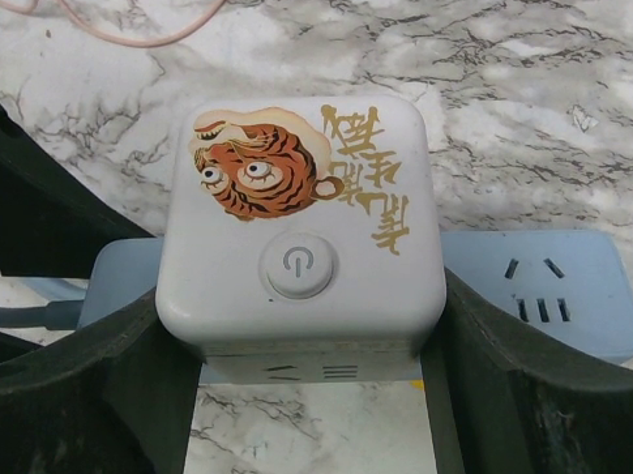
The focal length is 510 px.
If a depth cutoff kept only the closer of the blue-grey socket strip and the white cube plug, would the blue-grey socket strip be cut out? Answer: Yes
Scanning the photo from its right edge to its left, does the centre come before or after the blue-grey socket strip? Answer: After
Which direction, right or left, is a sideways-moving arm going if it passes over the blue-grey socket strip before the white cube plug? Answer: Left
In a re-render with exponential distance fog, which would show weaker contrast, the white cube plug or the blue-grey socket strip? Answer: The blue-grey socket strip
